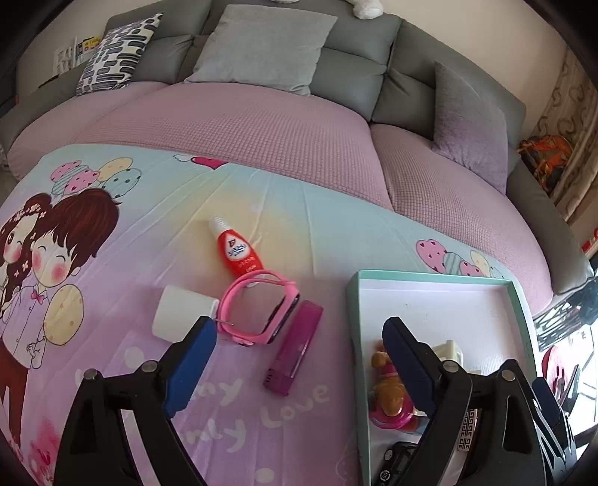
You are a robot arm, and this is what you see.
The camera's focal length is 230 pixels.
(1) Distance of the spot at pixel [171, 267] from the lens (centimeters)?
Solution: 18.3 cm
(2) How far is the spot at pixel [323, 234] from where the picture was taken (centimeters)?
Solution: 24.5 cm
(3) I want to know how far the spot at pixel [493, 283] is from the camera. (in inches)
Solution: 9.3 in
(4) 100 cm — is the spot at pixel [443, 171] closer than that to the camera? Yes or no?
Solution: yes
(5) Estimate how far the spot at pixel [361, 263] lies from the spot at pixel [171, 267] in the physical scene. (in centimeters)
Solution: 18.7 cm
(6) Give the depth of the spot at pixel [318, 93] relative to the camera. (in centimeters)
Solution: 62.1 cm
